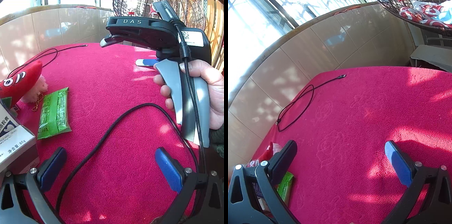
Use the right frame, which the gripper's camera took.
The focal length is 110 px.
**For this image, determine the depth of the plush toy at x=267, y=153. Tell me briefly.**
Looks like 0.165 meters.

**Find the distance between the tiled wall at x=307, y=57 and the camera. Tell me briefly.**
0.470 meters or so.

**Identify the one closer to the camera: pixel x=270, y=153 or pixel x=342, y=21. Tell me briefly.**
Should be pixel x=270, y=153.

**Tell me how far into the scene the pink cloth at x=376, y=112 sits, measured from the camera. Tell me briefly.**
About 0.152 meters from the camera.

